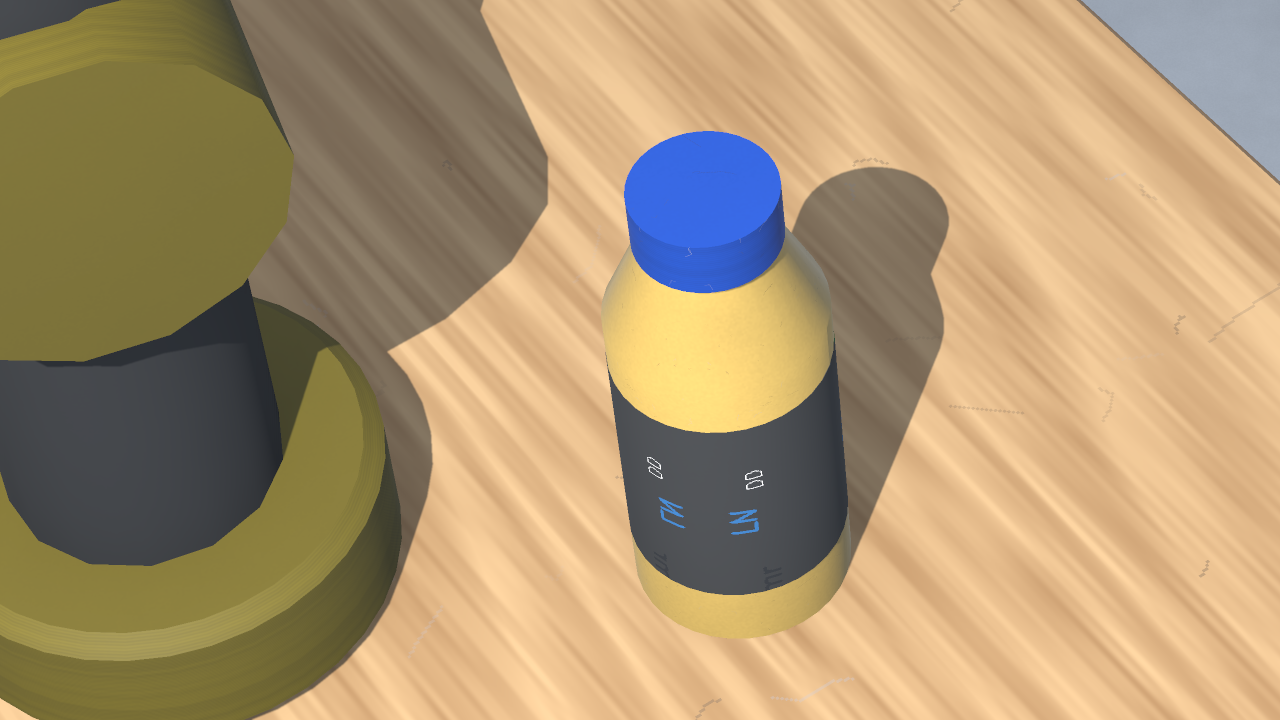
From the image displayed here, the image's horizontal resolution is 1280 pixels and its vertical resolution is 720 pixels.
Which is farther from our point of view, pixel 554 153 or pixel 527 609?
pixel 554 153

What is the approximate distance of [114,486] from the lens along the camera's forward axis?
90.2 cm

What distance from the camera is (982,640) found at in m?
0.935

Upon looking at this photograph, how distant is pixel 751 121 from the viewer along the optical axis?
3.393 feet

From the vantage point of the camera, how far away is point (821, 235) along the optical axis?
101.0 cm

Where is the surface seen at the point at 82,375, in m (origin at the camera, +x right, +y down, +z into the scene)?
(-0.107, 0.003, 0.876)

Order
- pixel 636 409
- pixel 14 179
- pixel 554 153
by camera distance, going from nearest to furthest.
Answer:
pixel 14 179 < pixel 636 409 < pixel 554 153

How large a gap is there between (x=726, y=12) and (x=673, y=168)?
19.0cm

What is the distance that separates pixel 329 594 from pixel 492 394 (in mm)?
81

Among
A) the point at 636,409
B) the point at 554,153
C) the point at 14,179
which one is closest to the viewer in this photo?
the point at 14,179

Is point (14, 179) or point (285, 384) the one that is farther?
point (285, 384)

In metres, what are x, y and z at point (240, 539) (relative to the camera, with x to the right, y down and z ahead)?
(-0.081, 0.036, 0.924)

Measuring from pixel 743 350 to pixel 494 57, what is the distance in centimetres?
19.7

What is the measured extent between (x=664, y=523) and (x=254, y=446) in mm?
84

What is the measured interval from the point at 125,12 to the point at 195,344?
0.093 m

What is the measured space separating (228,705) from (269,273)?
126mm

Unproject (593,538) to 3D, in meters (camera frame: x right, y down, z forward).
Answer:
(-0.010, 0.038, 0.961)

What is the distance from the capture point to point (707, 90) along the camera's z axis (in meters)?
1.042

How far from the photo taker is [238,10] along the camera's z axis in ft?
3.515

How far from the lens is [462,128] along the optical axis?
1041 mm

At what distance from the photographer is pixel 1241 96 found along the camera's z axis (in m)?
2.108

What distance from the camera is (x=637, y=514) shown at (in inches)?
36.51
